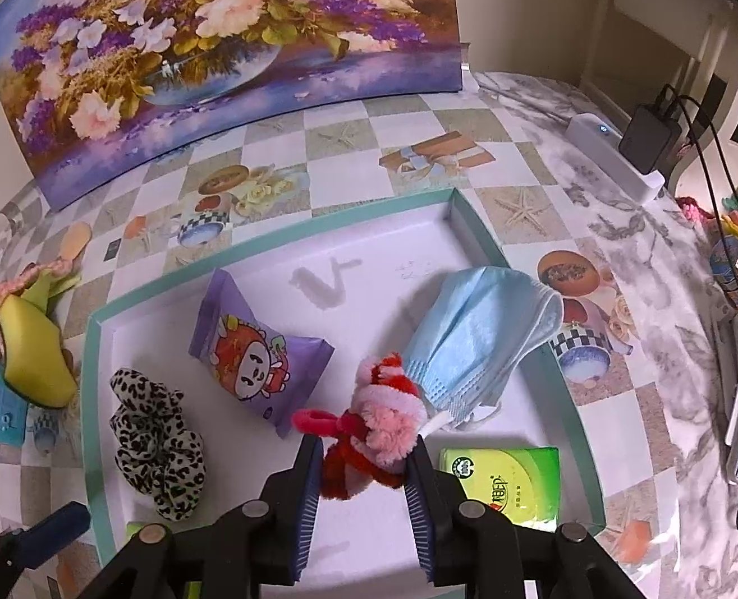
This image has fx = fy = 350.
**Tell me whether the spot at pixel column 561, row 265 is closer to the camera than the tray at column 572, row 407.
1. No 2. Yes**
1.

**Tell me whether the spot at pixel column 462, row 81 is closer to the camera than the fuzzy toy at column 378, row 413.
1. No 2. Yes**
1.

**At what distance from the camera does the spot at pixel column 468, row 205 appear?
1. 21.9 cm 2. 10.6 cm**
1.

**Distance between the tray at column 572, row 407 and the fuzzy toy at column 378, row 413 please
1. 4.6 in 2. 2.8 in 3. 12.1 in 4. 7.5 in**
1.

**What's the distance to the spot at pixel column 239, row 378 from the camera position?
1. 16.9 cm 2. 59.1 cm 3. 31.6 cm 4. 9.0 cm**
1.

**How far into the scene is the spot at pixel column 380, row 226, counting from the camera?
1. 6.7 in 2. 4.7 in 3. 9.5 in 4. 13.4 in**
3.

